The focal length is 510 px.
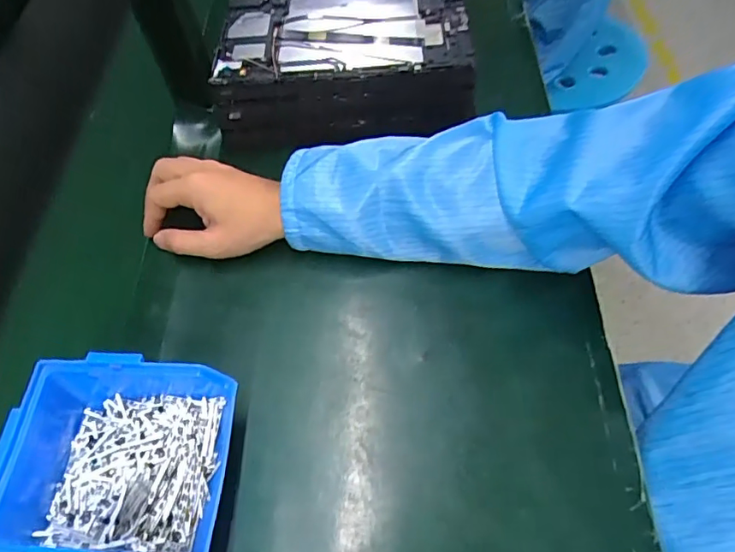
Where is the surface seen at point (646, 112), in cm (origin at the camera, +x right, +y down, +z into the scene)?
(17.6, -10.2, 34.6)

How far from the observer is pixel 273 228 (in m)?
0.430

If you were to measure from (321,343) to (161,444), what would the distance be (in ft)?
0.460

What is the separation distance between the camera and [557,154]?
1.213 ft

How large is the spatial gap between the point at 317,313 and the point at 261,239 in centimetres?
8.0

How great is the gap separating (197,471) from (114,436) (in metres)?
0.071

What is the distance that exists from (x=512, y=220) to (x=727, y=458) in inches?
7.99

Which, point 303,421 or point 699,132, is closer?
point 699,132

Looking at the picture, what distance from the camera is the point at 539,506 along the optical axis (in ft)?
1.083

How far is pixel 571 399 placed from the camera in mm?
370

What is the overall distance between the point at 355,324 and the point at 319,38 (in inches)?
11.15

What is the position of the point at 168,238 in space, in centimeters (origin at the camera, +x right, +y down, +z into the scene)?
(-17.7, -3.3, 44.3)

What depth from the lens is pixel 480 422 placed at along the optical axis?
363 mm

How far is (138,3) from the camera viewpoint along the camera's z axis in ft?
1.551

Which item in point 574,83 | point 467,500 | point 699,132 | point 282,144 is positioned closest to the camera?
point 699,132

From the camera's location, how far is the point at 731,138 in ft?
1.001

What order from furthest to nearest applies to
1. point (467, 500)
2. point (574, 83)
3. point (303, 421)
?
point (574, 83) → point (303, 421) → point (467, 500)

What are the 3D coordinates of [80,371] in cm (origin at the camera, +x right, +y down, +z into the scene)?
(-19.8, 6.6, 33.1)

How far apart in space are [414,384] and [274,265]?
0.528 feet

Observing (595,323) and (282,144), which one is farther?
(282,144)

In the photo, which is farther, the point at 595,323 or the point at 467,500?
the point at 595,323

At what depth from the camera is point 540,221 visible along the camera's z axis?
0.362 meters

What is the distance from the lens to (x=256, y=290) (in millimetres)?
428
